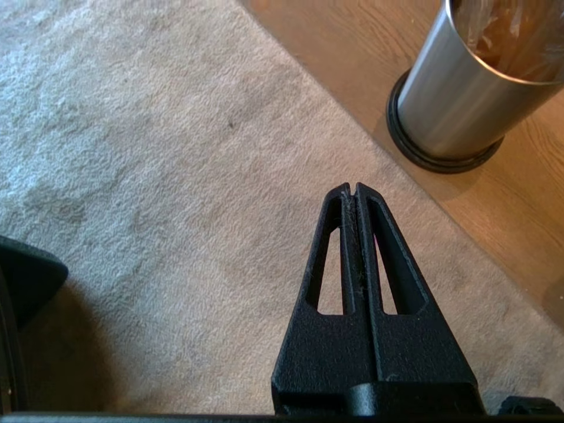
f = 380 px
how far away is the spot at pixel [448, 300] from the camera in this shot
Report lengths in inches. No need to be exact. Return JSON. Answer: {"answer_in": 25}
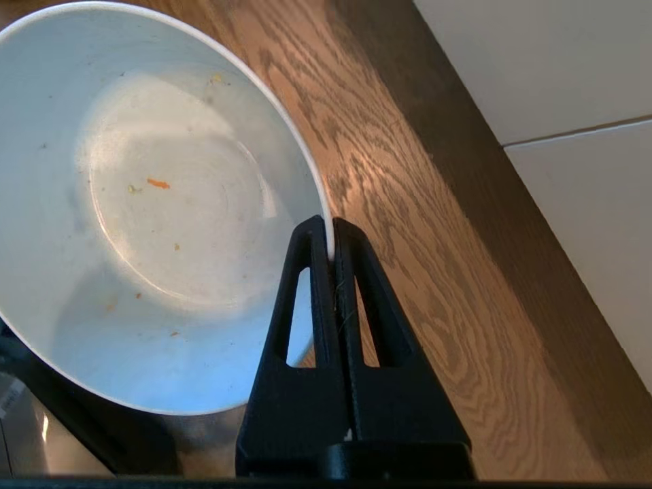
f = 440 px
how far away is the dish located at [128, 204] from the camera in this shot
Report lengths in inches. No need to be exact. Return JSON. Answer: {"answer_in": 6}
